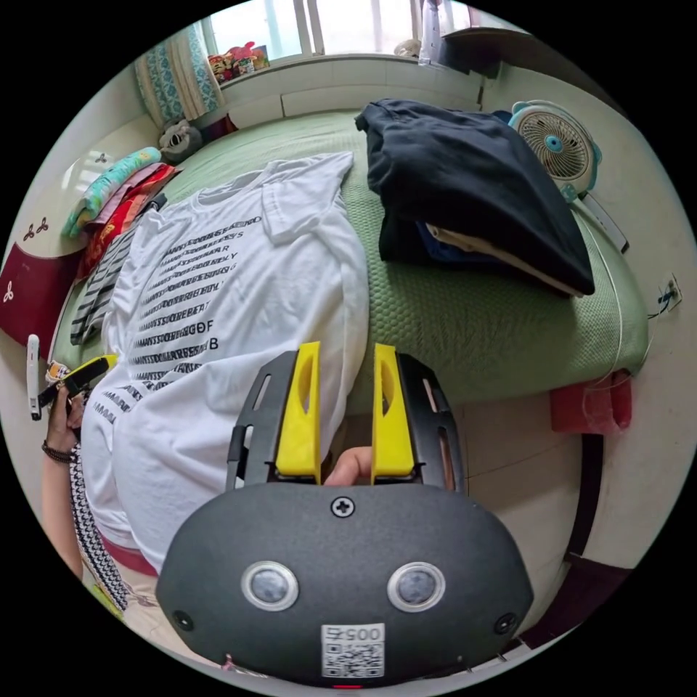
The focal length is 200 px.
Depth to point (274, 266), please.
around 0.194 meters
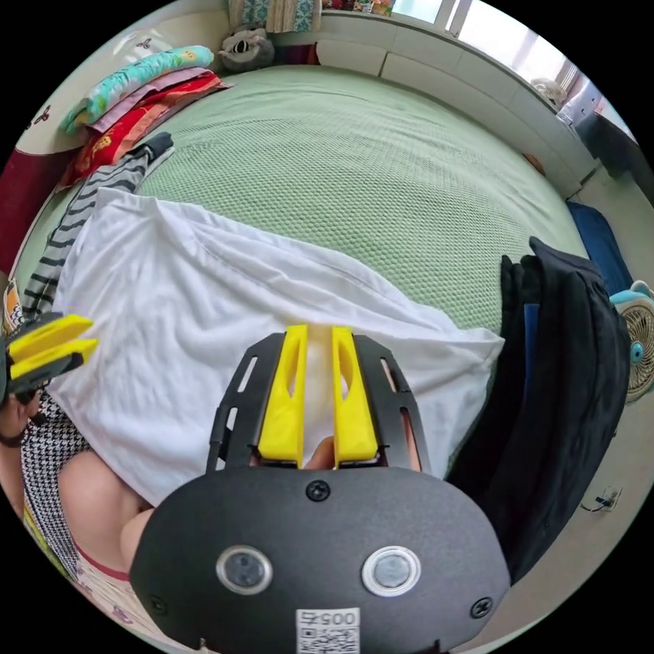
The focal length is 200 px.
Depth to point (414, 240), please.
around 0.199 meters
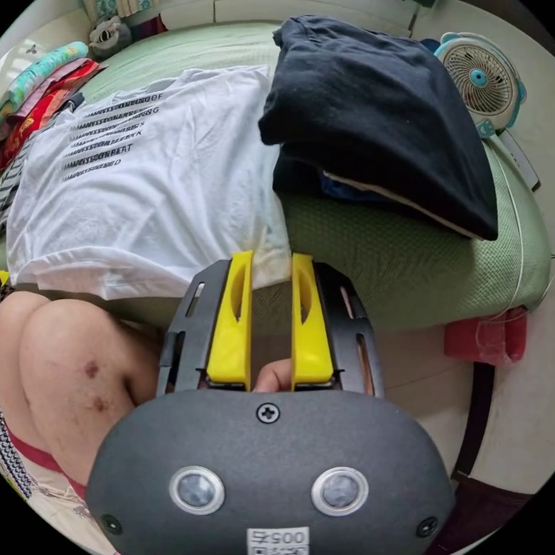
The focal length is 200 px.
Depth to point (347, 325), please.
around 0.076 meters
